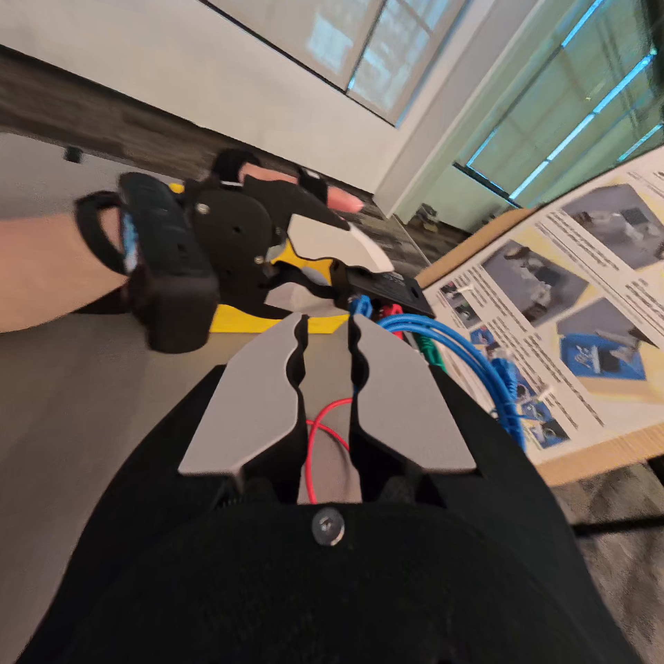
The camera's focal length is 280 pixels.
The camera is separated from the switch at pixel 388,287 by 22 cm.
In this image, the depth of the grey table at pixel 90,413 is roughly 29 cm.
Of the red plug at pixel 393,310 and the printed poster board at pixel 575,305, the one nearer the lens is the red plug.
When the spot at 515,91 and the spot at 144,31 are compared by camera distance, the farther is the spot at 515,91.
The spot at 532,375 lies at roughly 37 cm from the camera.
